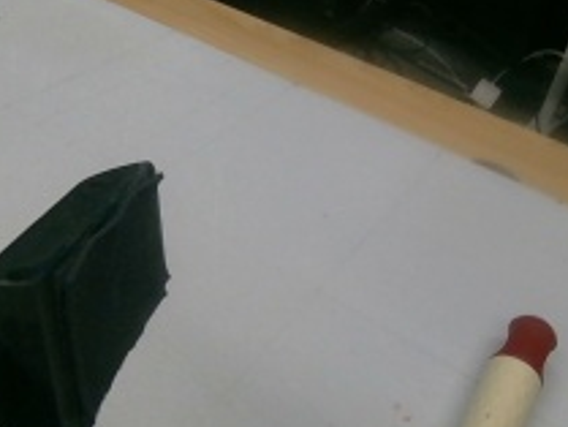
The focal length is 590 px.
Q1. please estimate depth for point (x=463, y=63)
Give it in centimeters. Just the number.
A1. 178.3

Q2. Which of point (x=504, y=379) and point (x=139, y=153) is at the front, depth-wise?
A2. point (x=504, y=379)

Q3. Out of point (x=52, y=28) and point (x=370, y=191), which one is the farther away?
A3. point (x=52, y=28)

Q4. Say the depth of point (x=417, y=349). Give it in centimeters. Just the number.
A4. 27.1

